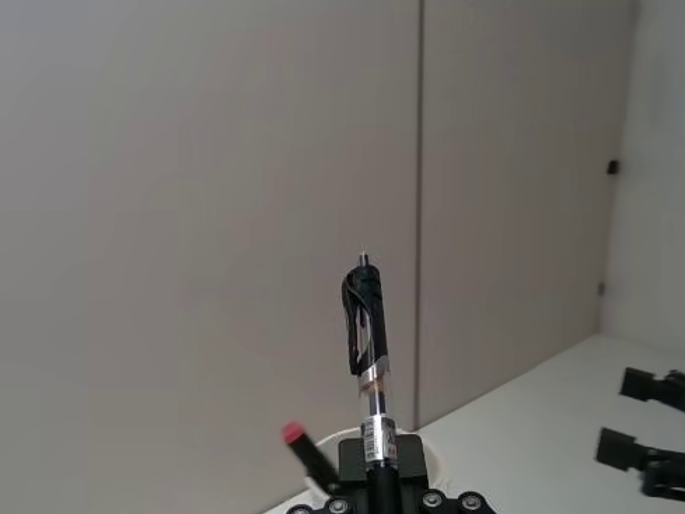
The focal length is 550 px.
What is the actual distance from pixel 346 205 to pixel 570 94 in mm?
362

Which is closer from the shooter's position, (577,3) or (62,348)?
(62,348)

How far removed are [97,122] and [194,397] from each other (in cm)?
20.2

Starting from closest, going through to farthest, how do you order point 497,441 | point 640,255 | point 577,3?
point 497,441
point 577,3
point 640,255

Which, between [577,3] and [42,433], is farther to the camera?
[577,3]

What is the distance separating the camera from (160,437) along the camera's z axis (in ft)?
1.30

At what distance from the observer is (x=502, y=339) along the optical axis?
67.0cm

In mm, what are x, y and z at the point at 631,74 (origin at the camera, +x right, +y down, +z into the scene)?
(389, -246, 732)

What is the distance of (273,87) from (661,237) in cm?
60.2

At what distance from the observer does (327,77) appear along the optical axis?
1.439 feet

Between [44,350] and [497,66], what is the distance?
483 mm

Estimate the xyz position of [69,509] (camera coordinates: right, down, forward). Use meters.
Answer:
(-0.180, 0.167, 0.363)

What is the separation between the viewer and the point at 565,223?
71.3cm

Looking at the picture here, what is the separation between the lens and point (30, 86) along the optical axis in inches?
12.20

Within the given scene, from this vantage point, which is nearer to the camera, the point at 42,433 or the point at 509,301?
the point at 42,433

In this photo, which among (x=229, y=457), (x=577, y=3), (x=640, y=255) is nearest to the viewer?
(x=229, y=457)

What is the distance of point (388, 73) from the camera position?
478 mm

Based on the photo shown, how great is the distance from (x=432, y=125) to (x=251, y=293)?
0.24 m

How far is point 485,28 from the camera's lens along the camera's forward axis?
54.2cm

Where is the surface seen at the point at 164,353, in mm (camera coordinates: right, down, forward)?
(-125, 68, 389)

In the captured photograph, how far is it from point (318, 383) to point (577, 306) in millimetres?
467

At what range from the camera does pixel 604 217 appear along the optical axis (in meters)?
0.78

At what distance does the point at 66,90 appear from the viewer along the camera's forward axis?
0.32 m
